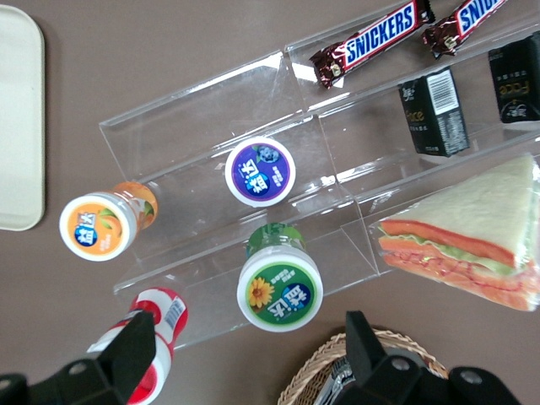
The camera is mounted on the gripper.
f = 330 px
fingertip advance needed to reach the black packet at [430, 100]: 14 cm
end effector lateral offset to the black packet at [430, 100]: 14 cm to the right
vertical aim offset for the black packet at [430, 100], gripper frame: 12 cm up
